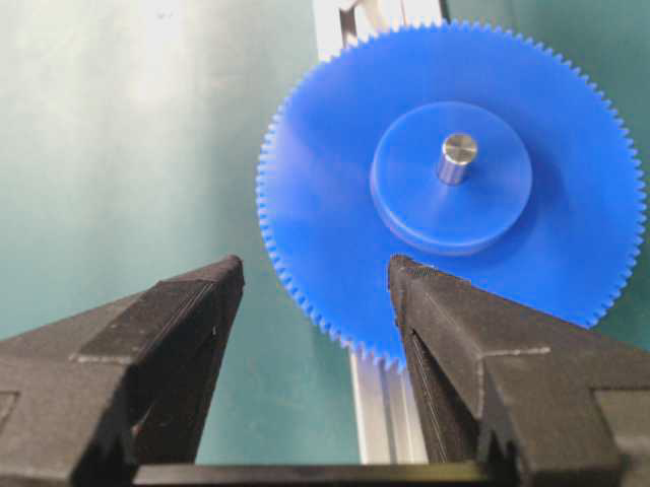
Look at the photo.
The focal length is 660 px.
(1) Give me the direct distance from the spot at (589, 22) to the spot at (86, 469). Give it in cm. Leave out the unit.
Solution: 35.2
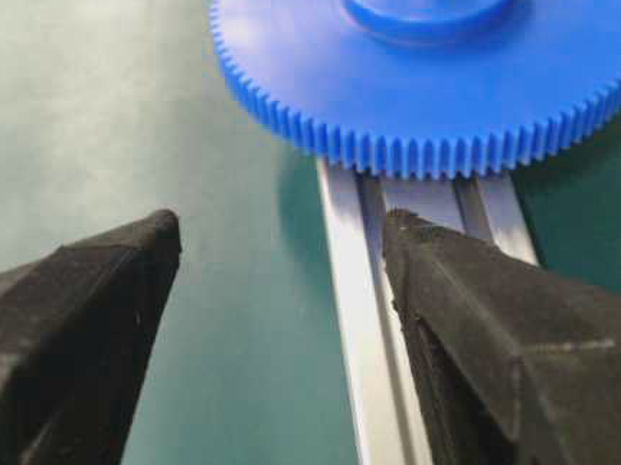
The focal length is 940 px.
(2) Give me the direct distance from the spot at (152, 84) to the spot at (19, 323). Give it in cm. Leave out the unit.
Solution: 30.1
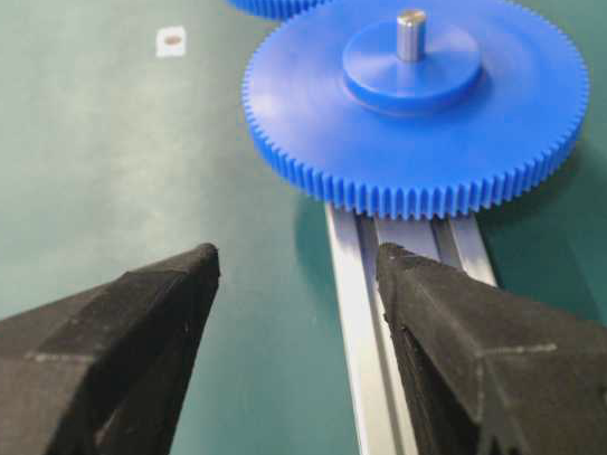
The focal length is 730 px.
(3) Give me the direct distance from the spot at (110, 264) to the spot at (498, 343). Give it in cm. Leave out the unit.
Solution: 27.1
